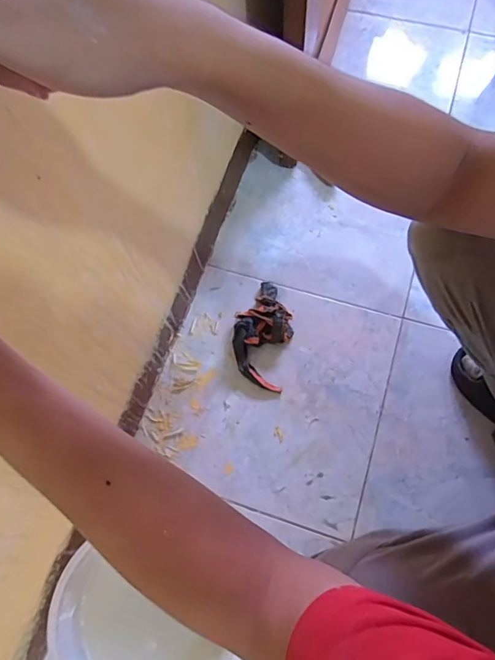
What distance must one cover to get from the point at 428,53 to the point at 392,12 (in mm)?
150

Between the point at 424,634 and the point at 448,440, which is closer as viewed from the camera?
the point at 424,634

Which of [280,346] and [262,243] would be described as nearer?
[280,346]

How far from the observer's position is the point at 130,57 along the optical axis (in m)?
0.197

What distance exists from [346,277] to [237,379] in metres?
0.290

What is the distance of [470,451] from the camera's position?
0.723m

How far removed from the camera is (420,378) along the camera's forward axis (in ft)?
2.544

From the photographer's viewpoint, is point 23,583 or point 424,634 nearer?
point 424,634

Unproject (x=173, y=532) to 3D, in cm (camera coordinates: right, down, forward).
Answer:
(-4.3, 11.8, 26.1)

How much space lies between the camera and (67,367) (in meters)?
0.500

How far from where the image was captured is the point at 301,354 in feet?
2.621

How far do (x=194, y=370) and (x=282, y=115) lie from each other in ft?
1.939

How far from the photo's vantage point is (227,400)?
2.551 feet

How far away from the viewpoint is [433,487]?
707 mm

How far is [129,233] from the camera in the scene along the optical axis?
1.805 feet

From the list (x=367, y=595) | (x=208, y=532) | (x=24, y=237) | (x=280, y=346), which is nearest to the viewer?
(x=367, y=595)

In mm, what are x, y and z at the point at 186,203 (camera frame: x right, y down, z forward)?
(-98, -203, 732)

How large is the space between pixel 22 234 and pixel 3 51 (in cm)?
21.5

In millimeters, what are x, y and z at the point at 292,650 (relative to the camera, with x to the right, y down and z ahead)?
(24, 173, 238)

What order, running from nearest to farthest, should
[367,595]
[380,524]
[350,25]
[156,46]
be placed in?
[156,46] < [367,595] < [380,524] < [350,25]

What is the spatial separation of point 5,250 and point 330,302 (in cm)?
59.5

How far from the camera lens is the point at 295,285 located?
0.858 meters

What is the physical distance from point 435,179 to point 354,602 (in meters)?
0.284
